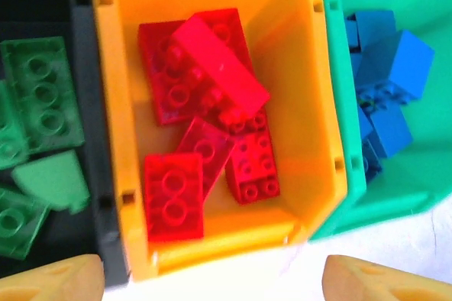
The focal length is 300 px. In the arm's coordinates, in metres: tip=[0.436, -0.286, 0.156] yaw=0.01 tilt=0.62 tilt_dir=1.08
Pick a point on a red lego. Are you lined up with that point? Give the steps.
Red lego: pixel (172, 174)
Where the gripper would land if lowered straight down: (165, 230)
Offset right in the picture: about 0.003 m
Offset up in the picture: about 0.032 m
Picture right, in the arm's axes = (cos(yaw), sin(yaw)) = (cos(0.01), sin(0.01)) = (1.000, 0.010)
Picture up, in the arm's axes = (-sin(yaw), cos(yaw)) = (-0.010, 1.000)
Move = offset right * picture right + offset up * picture up = 0.003 * (1.000, 0.010) + 0.032 * (-0.010, 1.000) = (0.003, 0.032) m
Goal = tip + move = (0.436, -0.286) + (0.003, 0.032) = (0.439, -0.254) m
Length of the move = sqrt(0.003^2 + 0.032^2) = 0.032 m
Lined up (within 0.02 m)? 0.032 >= 0.02, so no
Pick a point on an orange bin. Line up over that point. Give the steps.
Orange bin: pixel (280, 8)
Where the gripper would land if lowered straight down: (165, 230)
Offset right in the picture: about 0.069 m
Offset up in the picture: about 0.137 m
Picture right, in the arm's axes = (cos(yaw), sin(yaw)) = (cos(0.01), sin(0.01)) = (1.000, 0.010)
Picture up, in the arm's axes = (-sin(yaw), cos(yaw)) = (-0.010, 1.000)
Move = offset right * picture right + offset up * picture up = 0.069 * (1.000, 0.010) + 0.137 * (-0.010, 1.000) = (0.068, 0.138) m
Goal = tip + move = (0.436, -0.286) + (0.068, 0.138) = (0.504, -0.148) m
Length of the move = sqrt(0.068^2 + 0.138^2) = 0.154 m
Lined up before moving (within 0.02 m)? 0.154 >= 0.02, so no
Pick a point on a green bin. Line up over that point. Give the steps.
Green bin: pixel (421, 174)
Where the gripper would land if lowered straight down: (165, 230)
Offset right in the picture: about 0.207 m
Offset up in the picture: about 0.033 m
Picture right, in the arm's axes = (cos(yaw), sin(yaw)) = (cos(0.01), sin(0.01)) = (1.000, 0.010)
Picture up, in the arm's axes = (-sin(yaw), cos(yaw)) = (-0.010, 1.000)
Move = offset right * picture right + offset up * picture up = 0.207 * (1.000, 0.010) + 0.033 * (-0.010, 1.000) = (0.207, 0.035) m
Goal = tip + move = (0.436, -0.286) + (0.207, 0.035) = (0.643, -0.251) m
Length of the move = sqrt(0.207^2 + 0.035^2) = 0.210 m
Lined up before moving (within 0.02 m)? 0.210 >= 0.02, so no
